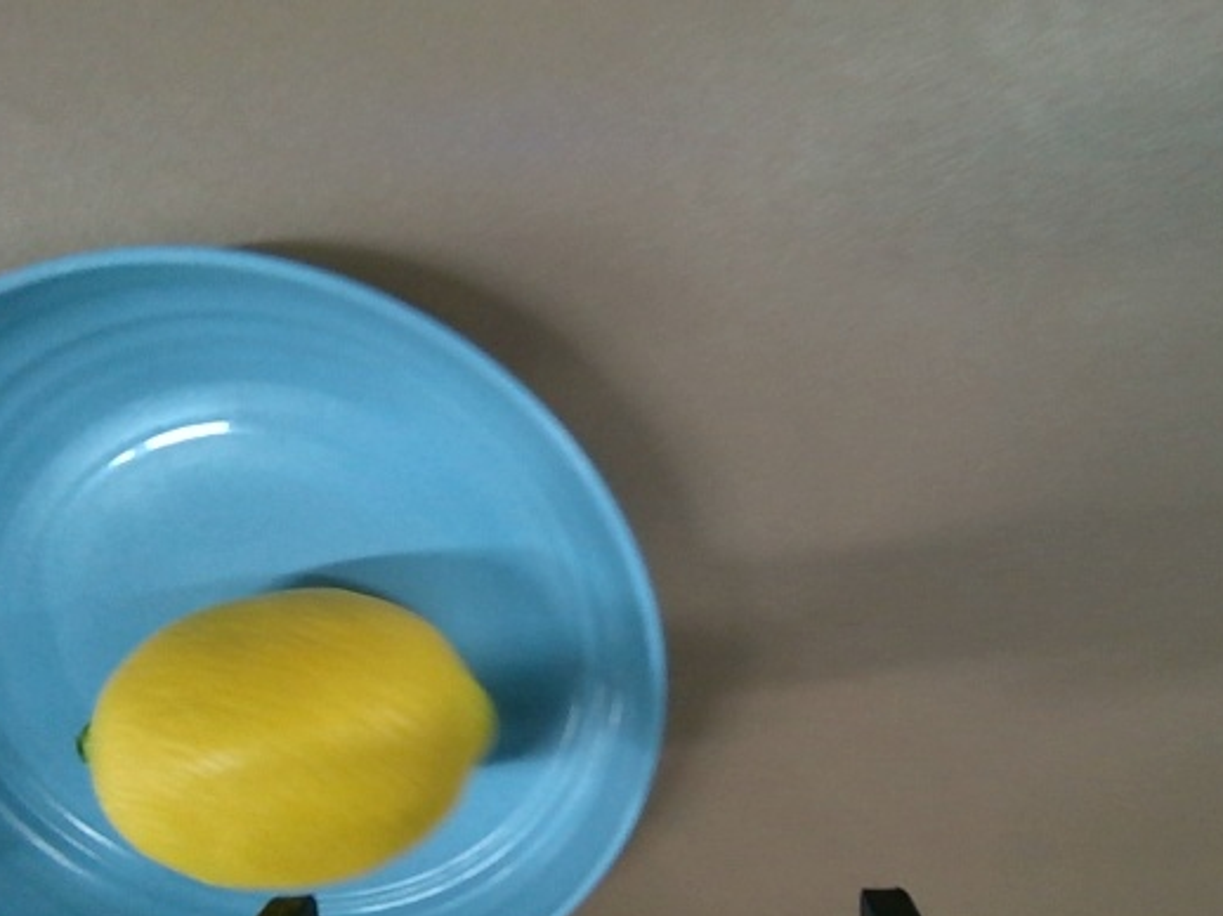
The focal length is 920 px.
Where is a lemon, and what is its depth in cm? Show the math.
Location: (289, 733)
Endpoints: (99, 802), (474, 678)
Apparent size = √((474 - 99)² + (802 - 678)²) = 395 px
Actual size ≈ 7.6 cm
Distance = focal length · actual size / apparent size = 920 · 7.6 / 395 = 17.7 cm
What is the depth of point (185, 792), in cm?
17.3
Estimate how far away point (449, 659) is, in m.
0.196
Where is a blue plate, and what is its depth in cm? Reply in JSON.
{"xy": [147, 435], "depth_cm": 20.6}
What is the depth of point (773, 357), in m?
0.213
